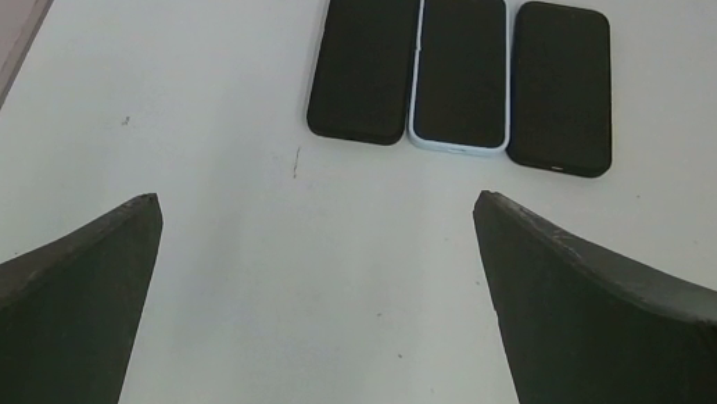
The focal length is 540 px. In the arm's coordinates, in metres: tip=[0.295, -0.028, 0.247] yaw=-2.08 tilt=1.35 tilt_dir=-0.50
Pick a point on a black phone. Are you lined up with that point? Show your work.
Black phone: pixel (560, 128)
Going straight down, the gripper lands at: (325, 316)
Offset right in the picture ≈ 0.179 m
Offset up in the picture ≈ 0.133 m
Picture right, in the arm's axes = (cos(yaw), sin(yaw)) = (cos(-2.08), sin(-2.08)) = (-0.487, -0.873)
Picture up, in the arm's axes = (-sin(yaw), cos(yaw)) = (0.873, -0.487)
Move = offset right · picture right + offset up · picture up = 0.179 · (-0.487, -0.873) + 0.133 · (0.873, -0.487) = (0.029, -0.221) m
Target = tip + move = (0.295, -0.028) + (0.029, -0.221) = (0.324, -0.249) m
Distance to move = √(0.029² + (-0.221)²) = 0.223 m
Lined up (within 0.02 m)? 0.223 ≥ 0.02, so no
